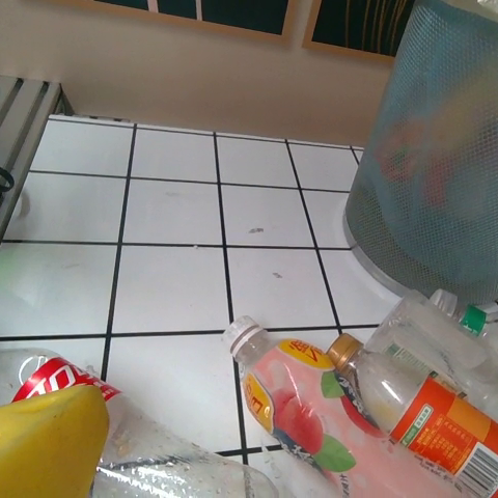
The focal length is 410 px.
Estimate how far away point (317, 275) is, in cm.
42.3
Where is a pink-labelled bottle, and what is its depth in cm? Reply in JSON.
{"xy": [295, 396], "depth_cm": 26.8}
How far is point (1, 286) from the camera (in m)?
0.33
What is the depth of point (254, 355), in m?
0.29
